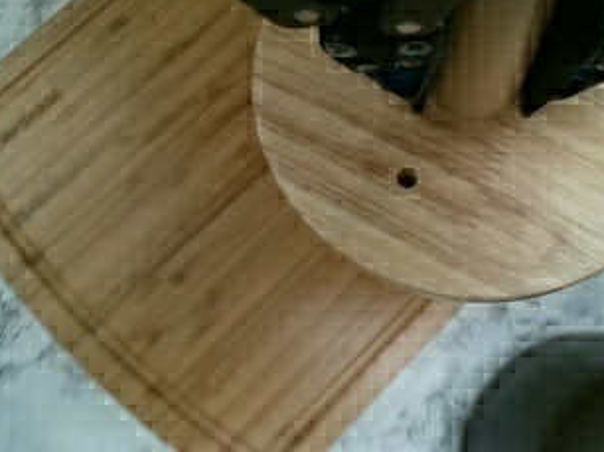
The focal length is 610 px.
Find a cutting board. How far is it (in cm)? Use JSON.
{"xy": [231, 328], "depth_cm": 33.9}
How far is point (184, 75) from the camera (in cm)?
36.3
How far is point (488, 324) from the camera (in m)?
0.362
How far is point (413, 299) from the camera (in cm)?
34.8
